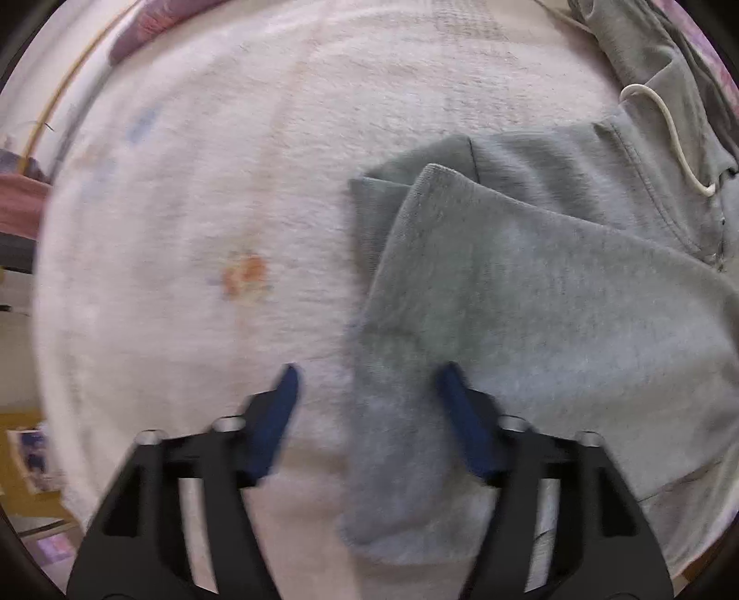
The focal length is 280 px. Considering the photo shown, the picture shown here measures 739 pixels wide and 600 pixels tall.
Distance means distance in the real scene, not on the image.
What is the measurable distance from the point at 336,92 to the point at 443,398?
158mm

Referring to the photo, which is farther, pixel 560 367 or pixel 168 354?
pixel 168 354

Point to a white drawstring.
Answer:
[676,141]

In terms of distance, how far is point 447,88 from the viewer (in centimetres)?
11.4

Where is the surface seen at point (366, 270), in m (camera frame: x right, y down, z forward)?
(-0.001, -0.011, 0.116)

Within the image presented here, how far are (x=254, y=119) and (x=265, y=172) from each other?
44mm

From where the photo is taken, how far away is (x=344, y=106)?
12.2 cm

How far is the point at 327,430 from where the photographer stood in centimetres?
11.4

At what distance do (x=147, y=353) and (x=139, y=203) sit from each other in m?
0.107

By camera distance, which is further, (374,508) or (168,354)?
(168,354)

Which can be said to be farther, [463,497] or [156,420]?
[156,420]

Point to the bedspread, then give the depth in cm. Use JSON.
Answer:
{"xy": [208, 207], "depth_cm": 13.2}

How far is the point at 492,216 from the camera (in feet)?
0.352

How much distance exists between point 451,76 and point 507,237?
0.312 feet

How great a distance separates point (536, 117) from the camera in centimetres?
10.5

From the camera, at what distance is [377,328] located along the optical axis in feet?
0.358

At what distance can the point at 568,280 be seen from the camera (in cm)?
10.2

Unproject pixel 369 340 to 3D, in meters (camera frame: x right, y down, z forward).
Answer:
(0.000, 0.017, 0.110)

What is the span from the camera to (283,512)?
0.115m
